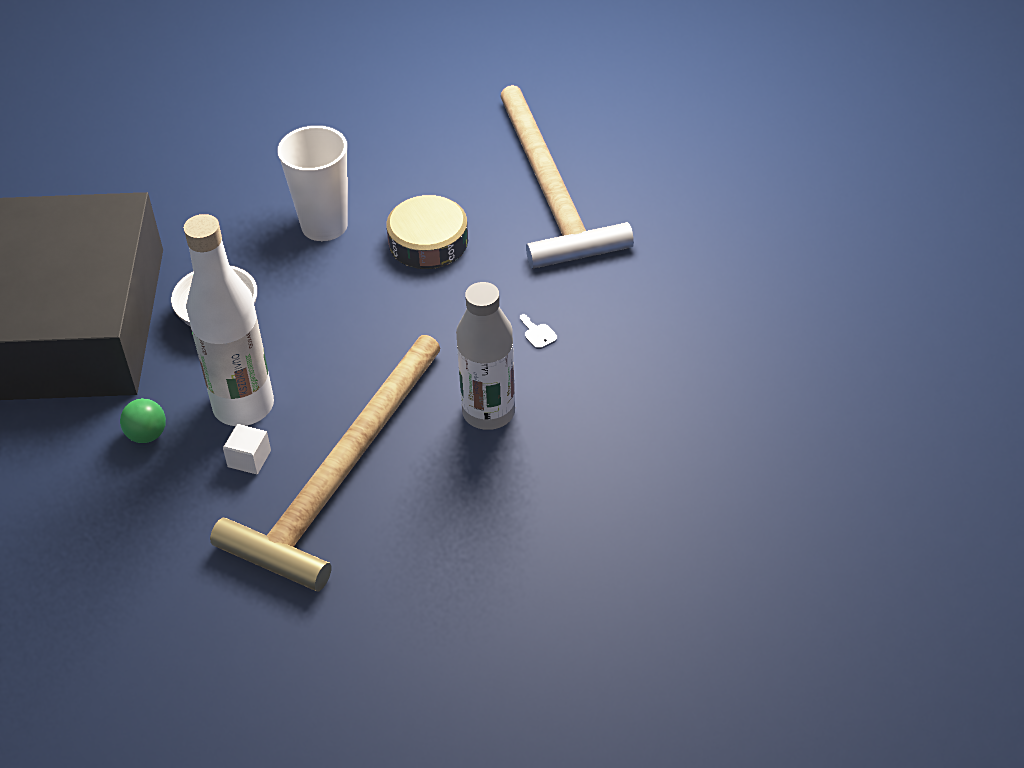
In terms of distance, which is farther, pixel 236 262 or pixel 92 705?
pixel 236 262

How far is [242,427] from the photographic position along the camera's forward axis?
1.432 m

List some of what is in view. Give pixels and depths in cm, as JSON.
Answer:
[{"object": "ball", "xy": [142, 420], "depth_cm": 143.2}, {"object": "bottle", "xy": [485, 359], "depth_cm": 138.9}]

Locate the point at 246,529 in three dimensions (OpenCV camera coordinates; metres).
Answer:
(-0.235, 0.129, 1.360)

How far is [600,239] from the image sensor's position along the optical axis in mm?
1601

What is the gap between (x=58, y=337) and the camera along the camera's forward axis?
1443mm

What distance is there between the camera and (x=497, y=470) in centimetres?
142.9

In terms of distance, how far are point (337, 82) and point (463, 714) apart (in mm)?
867

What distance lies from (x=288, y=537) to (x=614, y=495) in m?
0.297

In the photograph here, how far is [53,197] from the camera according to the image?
1578 millimetres

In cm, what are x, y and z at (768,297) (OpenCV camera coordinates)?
(26.2, -8.9, 157.1)

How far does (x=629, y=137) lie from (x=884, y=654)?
70.9 centimetres

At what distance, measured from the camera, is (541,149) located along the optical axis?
1698 millimetres

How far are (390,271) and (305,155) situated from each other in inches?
6.05

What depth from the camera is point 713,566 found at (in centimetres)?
135.1

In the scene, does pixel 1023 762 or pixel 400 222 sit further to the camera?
pixel 400 222

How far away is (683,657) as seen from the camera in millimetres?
1290

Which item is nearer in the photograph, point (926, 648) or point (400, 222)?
point (926, 648)
